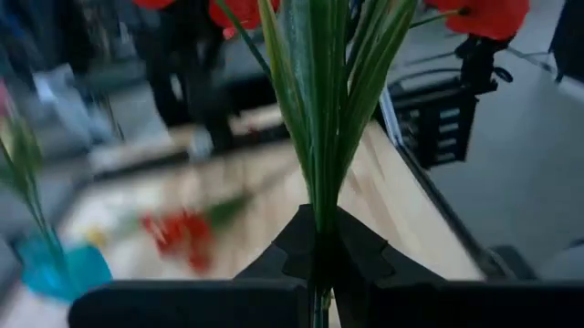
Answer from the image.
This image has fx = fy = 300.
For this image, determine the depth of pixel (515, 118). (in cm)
approximately 184.2 centimetres
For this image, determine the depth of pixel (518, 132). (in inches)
approximately 68.3 inches
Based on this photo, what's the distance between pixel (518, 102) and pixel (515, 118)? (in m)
approximately 0.222 metres
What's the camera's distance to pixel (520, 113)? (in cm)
approximately 187.8 centimetres
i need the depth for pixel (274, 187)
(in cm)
approximately 56.9 centimetres
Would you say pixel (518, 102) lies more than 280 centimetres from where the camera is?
no
